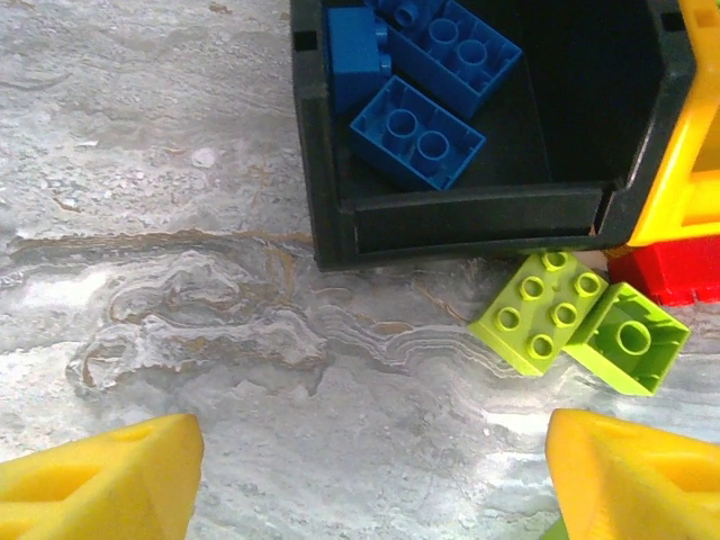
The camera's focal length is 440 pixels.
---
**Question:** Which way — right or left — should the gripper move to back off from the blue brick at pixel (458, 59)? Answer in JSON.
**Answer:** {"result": "left"}

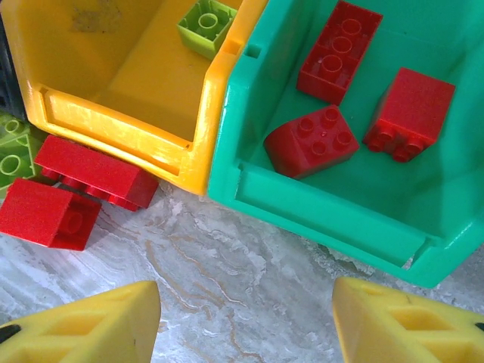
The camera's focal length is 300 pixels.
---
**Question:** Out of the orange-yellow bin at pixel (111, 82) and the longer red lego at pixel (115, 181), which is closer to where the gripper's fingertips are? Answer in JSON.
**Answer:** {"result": "longer red lego"}

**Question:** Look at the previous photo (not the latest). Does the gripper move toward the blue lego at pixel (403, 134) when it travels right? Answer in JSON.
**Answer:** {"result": true}

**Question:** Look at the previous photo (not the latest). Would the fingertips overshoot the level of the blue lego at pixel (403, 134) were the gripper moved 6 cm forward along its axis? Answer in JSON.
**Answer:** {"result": false}

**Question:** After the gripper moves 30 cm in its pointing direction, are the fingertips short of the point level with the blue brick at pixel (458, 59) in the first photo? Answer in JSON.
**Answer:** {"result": false}

